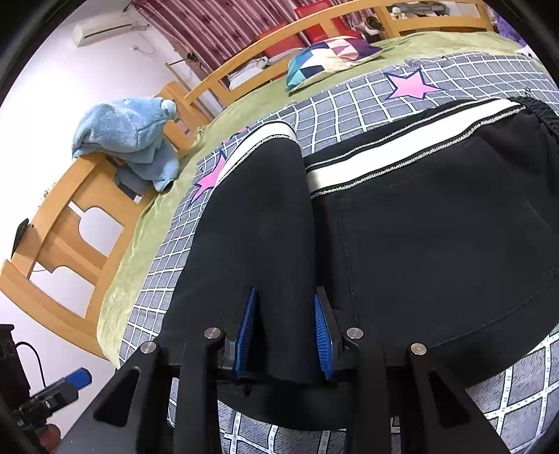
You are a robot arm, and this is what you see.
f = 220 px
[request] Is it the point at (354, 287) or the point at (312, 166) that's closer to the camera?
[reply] point at (354, 287)
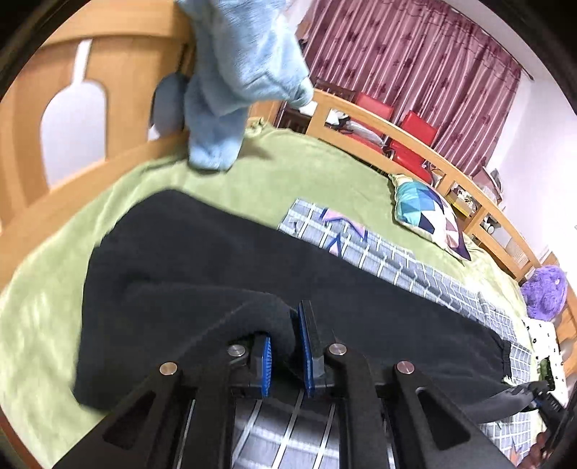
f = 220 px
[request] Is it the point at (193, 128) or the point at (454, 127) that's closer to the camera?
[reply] point at (193, 128)
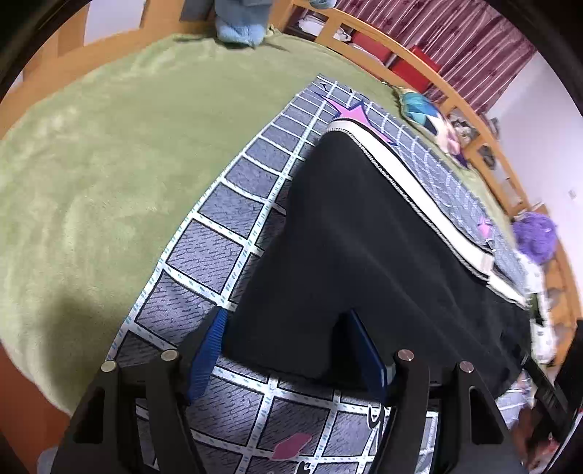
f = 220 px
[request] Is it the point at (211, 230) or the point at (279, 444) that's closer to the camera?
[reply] point at (279, 444)
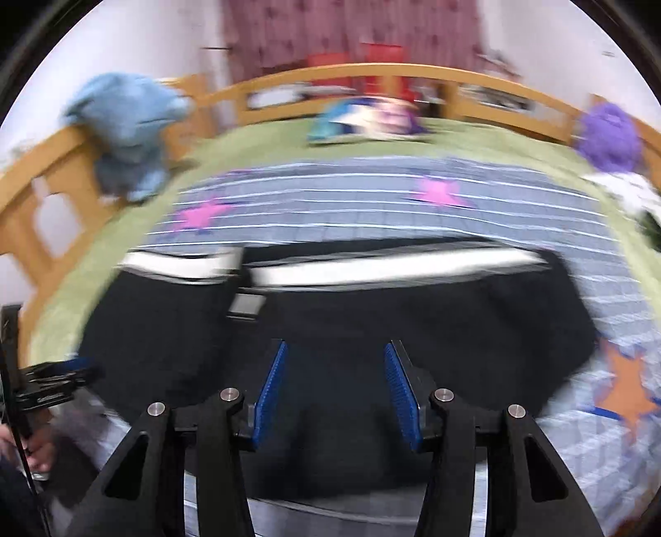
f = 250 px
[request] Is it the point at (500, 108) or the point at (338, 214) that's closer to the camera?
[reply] point at (338, 214)
